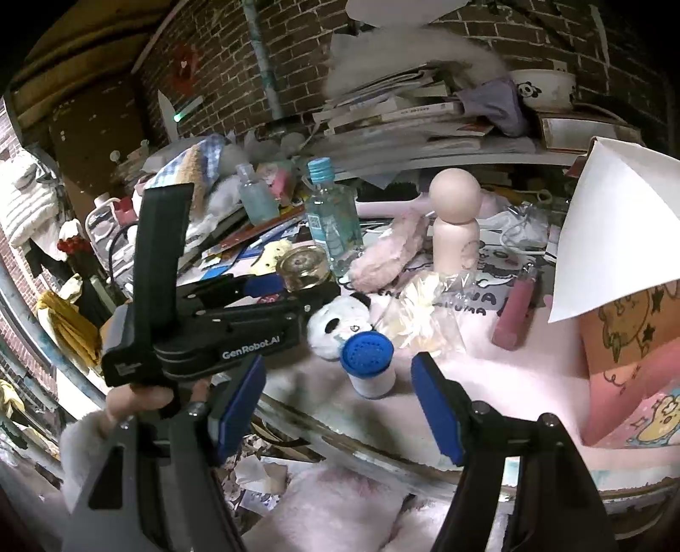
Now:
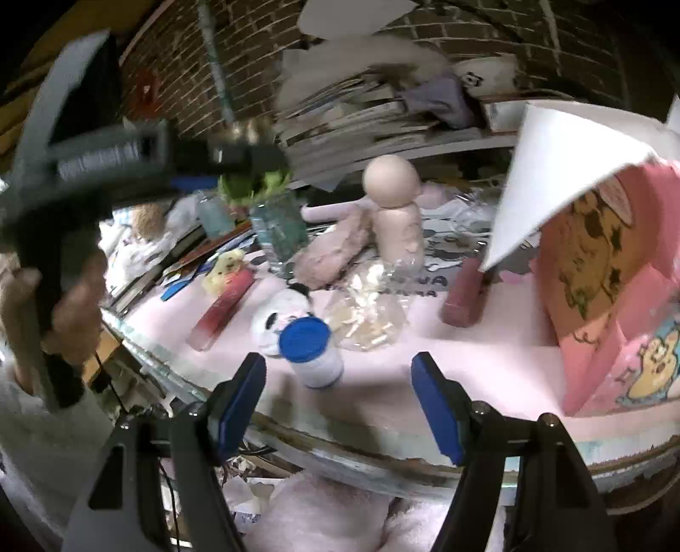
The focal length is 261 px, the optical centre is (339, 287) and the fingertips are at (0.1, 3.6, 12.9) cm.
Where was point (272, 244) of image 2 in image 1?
[326, 242]
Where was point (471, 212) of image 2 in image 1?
[520, 228]
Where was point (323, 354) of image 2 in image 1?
[386, 370]
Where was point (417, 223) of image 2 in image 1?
[475, 241]
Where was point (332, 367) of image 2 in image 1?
[390, 380]
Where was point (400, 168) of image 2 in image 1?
[467, 186]
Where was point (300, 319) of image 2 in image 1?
[365, 331]
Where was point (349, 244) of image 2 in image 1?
[406, 251]
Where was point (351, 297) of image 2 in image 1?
[407, 308]
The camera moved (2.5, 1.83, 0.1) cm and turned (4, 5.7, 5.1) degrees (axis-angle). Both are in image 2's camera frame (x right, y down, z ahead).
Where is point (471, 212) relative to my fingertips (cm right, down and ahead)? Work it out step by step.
Same point in image 1: (520, 228)
Lens distortion: too large to triangulate
Depth by eye: about 26.9 cm
Right of the camera: about 15.4 cm
Down from the camera: about -8.8 cm
Offset = (right, down, depth) - fingertips = (15.4, -8.8, 26.9) - (0.1, 3.6, 12.9) = (15.3, -12.4, 14.0) cm
Between the fingers? no
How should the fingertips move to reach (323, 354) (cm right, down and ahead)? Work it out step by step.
Same point in image 1: (386, 370)
Lens distortion: small
With the camera's turn undone = (386, 370) rotated by (-4, -5.7, -5.1) degrees = (368, 386)
Shift in x = 368 - 323 = 45 px
Pixels from centre = 368 - 339 = 29 px
Depth = (focal length * move right - pixels from centre * move ahead) / shift = (261 * 2.5 - 29 * 0.1) / 45 = (652.5 - 2.9) / 45 = 649.6 / 45 = 14.4 cm
Right of the camera = (x - centre x) * depth / focal length = (323 - 339) * 14.4 / 261 = -0.9 cm
Down from the camera = (y - centre y) * depth / focal length = (354 - 287) * 14.4 / 261 = 3.7 cm
Offset = (right, down, depth) - fingertips = (-0.9, 3.7, 14.4) - (0.1, 3.6, 12.9) = (-1.0, 0.1, 1.5) cm
Between the fingers? maybe
